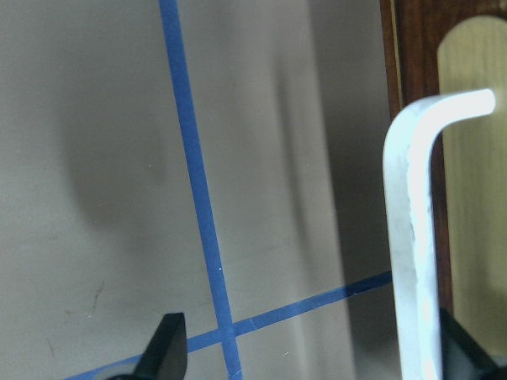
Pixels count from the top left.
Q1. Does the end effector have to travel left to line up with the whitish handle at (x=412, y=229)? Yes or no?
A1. no

